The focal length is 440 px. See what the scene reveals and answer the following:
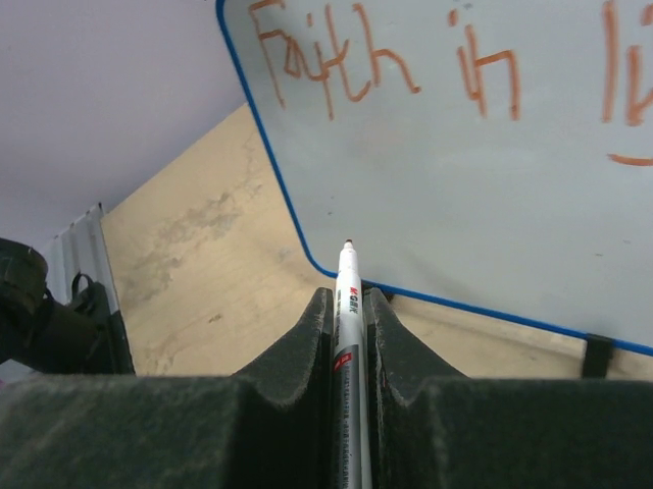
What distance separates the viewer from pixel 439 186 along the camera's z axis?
258mm

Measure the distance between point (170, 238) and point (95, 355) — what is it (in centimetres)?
15.7

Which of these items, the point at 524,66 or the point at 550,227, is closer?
the point at 524,66

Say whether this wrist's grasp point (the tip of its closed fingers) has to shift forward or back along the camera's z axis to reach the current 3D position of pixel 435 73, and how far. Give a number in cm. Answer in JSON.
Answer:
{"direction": "forward", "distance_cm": 7.0}

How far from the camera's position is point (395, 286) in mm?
330

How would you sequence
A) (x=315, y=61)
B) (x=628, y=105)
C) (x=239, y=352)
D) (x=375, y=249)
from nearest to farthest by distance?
(x=628, y=105) < (x=315, y=61) < (x=375, y=249) < (x=239, y=352)

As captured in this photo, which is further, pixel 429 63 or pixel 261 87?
pixel 261 87

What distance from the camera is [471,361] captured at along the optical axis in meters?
0.279

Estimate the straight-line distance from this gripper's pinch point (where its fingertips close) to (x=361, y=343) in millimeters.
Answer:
22

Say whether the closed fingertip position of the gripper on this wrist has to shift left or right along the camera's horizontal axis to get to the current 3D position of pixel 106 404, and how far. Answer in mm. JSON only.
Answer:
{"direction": "left", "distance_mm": 25}

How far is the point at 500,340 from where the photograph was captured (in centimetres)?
27.8

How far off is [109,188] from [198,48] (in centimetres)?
24.6

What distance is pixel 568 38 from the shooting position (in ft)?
0.584

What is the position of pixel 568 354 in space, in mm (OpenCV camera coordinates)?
(144, 65, 252)

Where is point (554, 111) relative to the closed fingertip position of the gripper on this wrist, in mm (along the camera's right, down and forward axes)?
(97, -90, 50)

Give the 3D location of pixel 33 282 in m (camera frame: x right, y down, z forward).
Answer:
(-0.255, 0.034, 0.399)

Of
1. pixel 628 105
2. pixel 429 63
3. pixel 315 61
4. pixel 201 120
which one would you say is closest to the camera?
pixel 628 105

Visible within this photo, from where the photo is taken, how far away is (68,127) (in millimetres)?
621

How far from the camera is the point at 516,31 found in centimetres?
18.7

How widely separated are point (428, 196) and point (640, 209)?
0.110m

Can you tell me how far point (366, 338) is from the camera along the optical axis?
126 millimetres

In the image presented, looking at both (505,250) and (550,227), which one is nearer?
(550,227)

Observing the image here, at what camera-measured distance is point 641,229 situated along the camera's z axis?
0.669 feet

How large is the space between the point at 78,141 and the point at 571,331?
65.0cm

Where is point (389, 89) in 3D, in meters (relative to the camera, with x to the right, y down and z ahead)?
(0.033, -0.082, 0.233)

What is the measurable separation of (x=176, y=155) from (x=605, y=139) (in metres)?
0.624

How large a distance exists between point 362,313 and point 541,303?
0.542 ft
